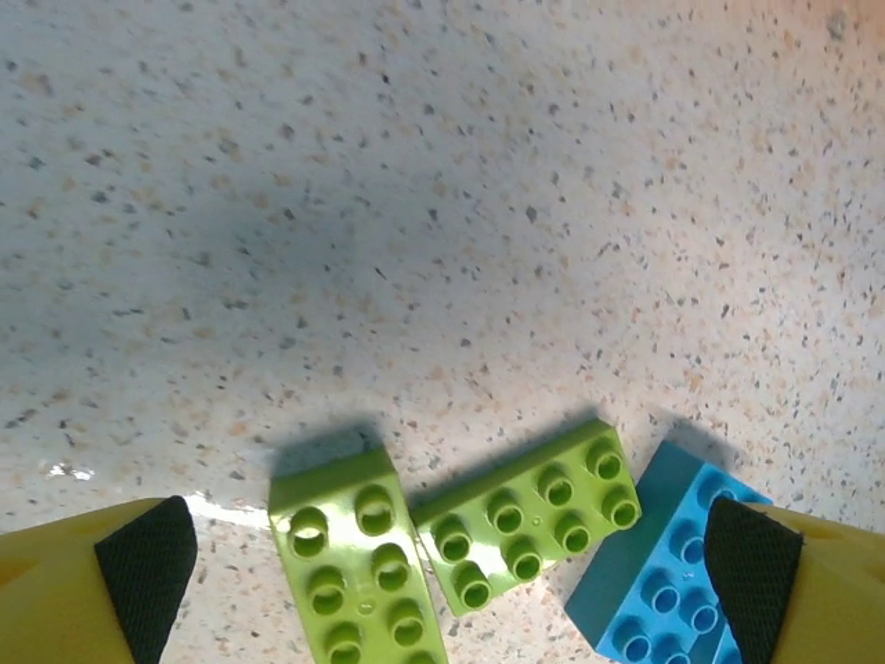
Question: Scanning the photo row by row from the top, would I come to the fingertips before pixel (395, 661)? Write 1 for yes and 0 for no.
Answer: 1

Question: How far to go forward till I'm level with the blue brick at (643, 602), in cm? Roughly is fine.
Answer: 4 centimetres

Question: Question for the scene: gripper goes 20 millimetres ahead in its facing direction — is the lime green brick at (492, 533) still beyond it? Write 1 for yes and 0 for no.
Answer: 1

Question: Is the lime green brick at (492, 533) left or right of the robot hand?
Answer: right

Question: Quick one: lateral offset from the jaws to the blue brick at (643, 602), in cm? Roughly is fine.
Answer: right by 6 centimetres

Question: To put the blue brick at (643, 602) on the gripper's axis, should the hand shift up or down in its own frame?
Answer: down

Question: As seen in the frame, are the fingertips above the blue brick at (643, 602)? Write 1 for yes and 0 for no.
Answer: 1

